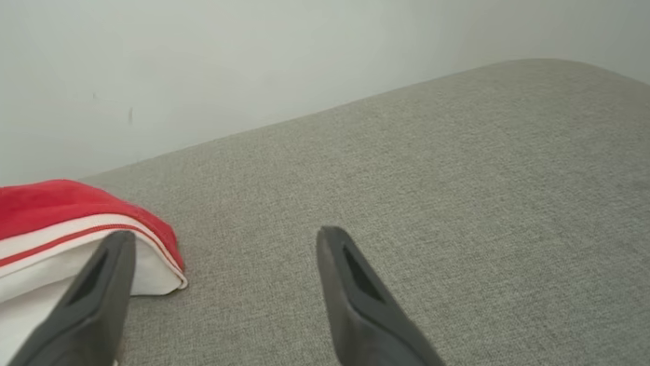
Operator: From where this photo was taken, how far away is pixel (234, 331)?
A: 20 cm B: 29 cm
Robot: A: 20 cm
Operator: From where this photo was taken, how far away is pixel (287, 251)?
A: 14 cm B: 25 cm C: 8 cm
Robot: B: 25 cm
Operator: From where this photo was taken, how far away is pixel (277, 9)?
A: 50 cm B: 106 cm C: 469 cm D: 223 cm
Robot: A: 50 cm
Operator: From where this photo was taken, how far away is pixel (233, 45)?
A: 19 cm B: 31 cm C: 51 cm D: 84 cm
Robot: C: 51 cm
